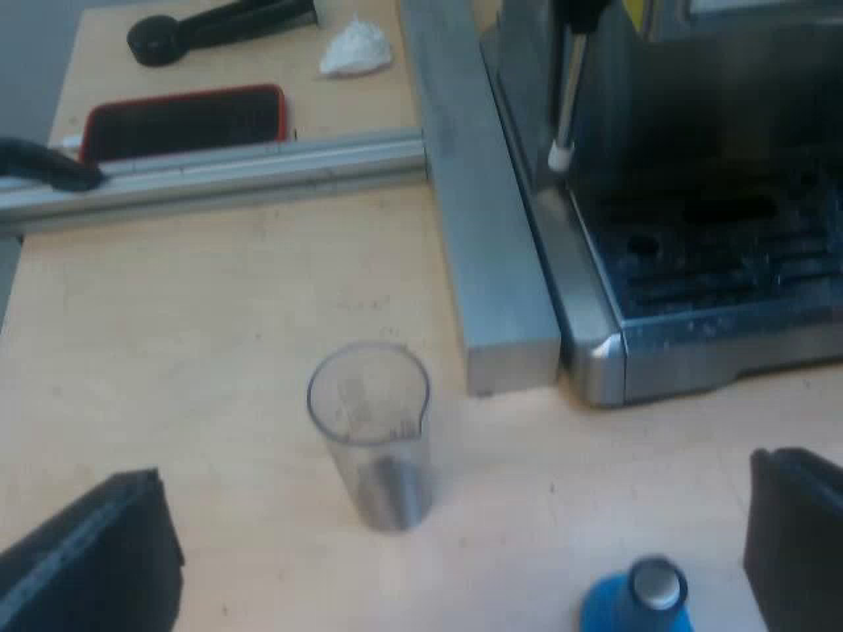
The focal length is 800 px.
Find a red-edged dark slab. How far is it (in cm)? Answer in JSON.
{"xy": [186, 123], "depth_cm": 59.1}
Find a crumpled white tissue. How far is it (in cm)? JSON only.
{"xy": [356, 49], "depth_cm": 62.8}
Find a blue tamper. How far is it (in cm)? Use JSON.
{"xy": [639, 599], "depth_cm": 32.3}
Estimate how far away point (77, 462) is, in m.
0.45
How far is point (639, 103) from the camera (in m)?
0.45
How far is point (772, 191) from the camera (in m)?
0.47
